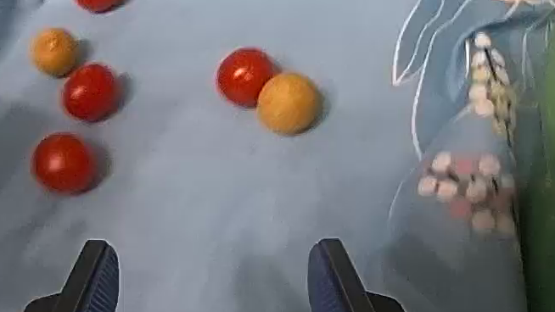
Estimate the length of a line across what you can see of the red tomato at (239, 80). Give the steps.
Physical span ~ 2.7 cm
Edges: (228, 99), (259, 49)
Span in pixels = sqrt((259 - 228)**2 + (99 - 49)**2) = 59 px
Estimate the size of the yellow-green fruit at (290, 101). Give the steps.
Physical span ~ 2.7 cm
Edges: (266, 126), (311, 81)
Span in pixels = sqrt((311 - 266)**2 + (126 - 81)**2) = 64 px
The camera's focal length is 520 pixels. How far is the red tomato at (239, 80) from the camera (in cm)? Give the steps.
Depth = focal length * physical span / span in pixels = 520 * 2.7 / 59 = 23.8 cm
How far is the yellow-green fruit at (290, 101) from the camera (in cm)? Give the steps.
Depth = focal length * physical span / span in pixels = 520 * 2.7 / 64 = 21.9 cm
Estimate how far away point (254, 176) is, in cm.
21.7
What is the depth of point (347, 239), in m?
0.189
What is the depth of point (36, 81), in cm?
28.2
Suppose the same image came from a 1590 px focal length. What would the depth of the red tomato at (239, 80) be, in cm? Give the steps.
Depth = focal length * physical span / span in pixels = 1590 * 2.7 / 59 = 72.8 cm
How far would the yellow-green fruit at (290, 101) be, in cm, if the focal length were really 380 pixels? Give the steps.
Depth = focal length * physical span / span in pixels = 380 * 2.7 / 64 = 16.0 cm
